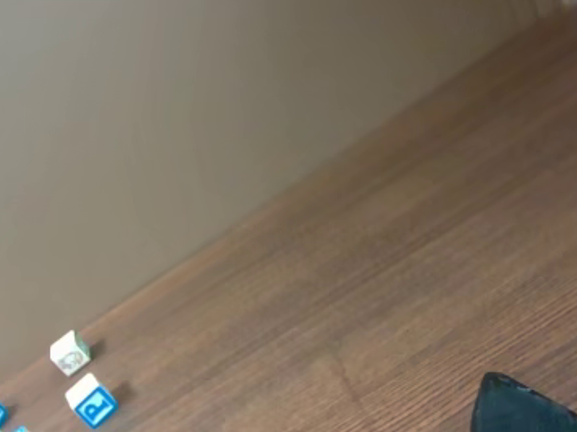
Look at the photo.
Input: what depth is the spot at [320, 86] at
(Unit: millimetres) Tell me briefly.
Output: Seen from the camera, the spot at [320, 86] lies at a depth of 626mm.
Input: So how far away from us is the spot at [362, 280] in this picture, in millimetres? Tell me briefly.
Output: The camera is separated from the spot at [362, 280] by 432mm.
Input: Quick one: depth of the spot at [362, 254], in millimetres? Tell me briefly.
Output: The estimated depth of the spot at [362, 254] from the camera is 459mm.
